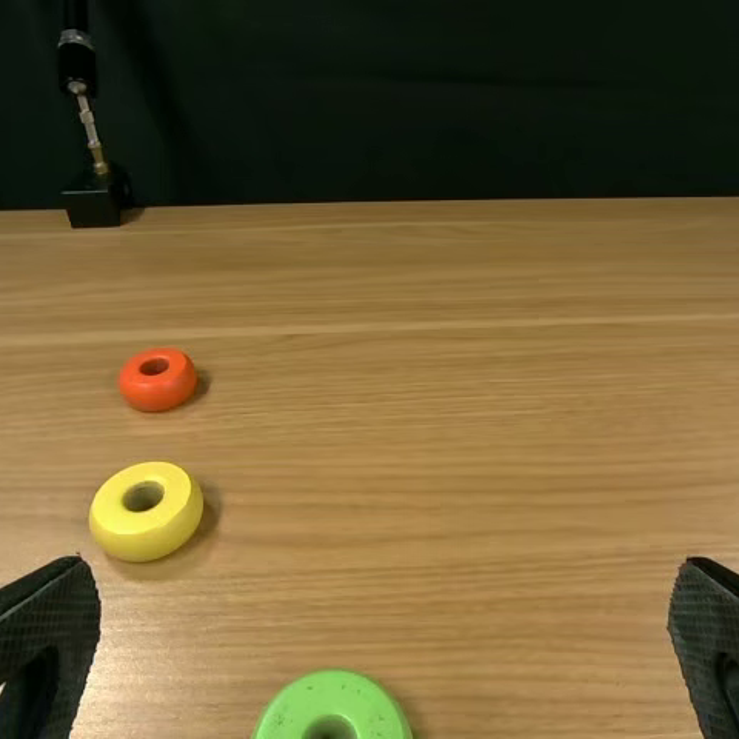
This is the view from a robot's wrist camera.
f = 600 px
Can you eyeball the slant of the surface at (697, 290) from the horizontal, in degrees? ~0 deg
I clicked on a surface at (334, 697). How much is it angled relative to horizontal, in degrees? ~3 deg
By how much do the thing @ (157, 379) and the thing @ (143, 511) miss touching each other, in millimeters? ~61 mm
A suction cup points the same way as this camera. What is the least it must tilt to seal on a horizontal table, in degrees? ~53 deg
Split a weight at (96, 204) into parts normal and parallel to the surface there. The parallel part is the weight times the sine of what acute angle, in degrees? ~75 deg
